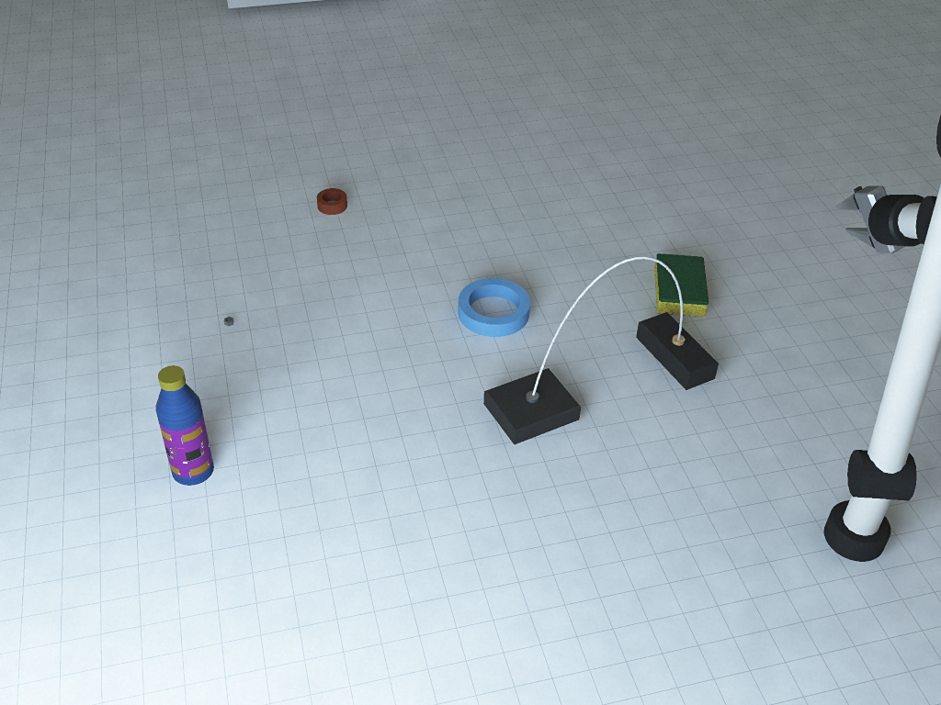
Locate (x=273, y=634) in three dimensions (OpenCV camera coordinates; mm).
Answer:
(-220, 315, 1197)

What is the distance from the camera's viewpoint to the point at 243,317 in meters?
1.588

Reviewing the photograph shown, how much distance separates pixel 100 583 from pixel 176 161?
2.914 feet

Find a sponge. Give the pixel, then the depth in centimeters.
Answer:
(688,284), 162.3 centimeters

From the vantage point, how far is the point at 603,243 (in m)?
1.741

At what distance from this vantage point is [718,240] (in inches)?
69.06

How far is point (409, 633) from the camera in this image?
1203mm

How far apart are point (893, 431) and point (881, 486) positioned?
69 millimetres

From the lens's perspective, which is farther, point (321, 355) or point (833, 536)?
point (321, 355)

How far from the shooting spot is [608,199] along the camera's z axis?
6.012 feet

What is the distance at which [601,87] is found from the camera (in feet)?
6.933

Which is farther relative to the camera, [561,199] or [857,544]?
[561,199]

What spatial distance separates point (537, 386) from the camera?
145.5cm

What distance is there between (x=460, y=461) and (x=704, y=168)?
82.1cm

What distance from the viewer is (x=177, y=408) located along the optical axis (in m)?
1.266

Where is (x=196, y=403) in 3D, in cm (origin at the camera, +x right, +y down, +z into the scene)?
(-32.8, 6.1, 128.3)

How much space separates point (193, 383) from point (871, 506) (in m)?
0.892

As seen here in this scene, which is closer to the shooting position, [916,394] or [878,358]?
[916,394]
